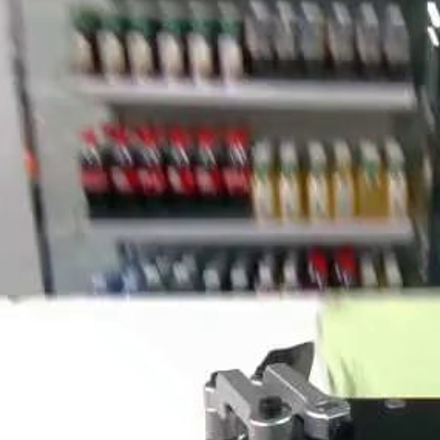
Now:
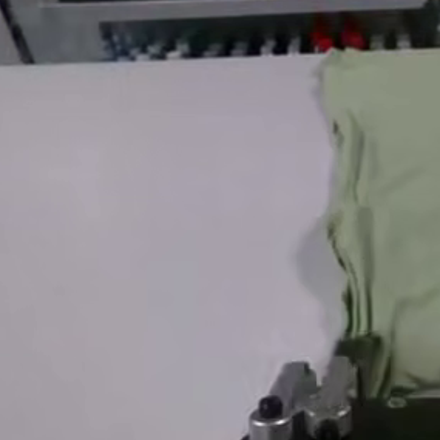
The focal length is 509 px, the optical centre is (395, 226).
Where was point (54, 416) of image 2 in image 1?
out of view
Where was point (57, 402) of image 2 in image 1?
out of view
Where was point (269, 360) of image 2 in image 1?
out of view
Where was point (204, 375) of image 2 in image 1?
out of view
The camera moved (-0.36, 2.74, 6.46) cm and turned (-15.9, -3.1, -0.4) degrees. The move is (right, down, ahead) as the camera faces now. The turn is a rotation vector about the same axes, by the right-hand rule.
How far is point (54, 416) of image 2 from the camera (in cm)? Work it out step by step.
In image 1: out of view, so can't triangulate
Depth by eye ≈ 22.9 cm
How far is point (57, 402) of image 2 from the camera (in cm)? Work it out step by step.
In image 1: out of view, so can't triangulate
Depth by eye ≈ 23.4 cm
